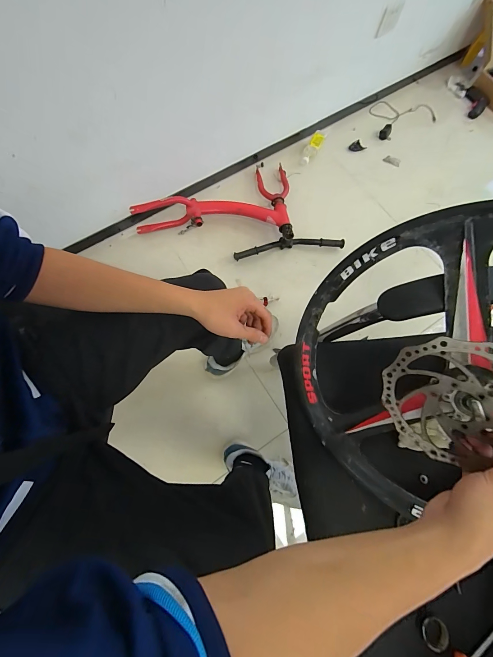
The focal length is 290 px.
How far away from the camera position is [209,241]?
1.096 m

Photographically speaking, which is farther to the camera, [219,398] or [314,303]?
[219,398]

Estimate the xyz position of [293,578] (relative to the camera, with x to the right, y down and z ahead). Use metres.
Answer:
(0.035, 0.196, 0.246)

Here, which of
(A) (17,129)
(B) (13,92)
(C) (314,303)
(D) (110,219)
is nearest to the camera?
(C) (314,303)

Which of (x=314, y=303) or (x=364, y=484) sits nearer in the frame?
(x=314, y=303)

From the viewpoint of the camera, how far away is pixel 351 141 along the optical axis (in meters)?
1.252

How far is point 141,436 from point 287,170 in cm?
115.0

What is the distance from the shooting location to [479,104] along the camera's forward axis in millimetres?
1317

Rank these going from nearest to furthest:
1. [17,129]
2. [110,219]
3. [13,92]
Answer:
[13,92] < [17,129] < [110,219]

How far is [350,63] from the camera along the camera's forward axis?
104.6 centimetres

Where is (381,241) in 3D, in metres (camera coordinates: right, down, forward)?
(0.159, -0.106, 0.351)

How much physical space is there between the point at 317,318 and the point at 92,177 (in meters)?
0.896

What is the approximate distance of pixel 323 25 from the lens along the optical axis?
32.16 inches

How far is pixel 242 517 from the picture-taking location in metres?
0.429

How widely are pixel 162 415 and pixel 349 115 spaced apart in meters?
1.482

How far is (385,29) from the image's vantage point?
3.335 feet

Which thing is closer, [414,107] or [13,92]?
[13,92]

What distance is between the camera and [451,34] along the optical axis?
4.207 ft

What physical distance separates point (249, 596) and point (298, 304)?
84.8 centimetres

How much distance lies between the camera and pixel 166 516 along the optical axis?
0.407 meters

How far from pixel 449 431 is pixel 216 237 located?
37.52 inches

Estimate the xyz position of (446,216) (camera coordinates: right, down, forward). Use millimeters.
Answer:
(211, -121, 315)

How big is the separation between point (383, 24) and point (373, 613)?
1.544m
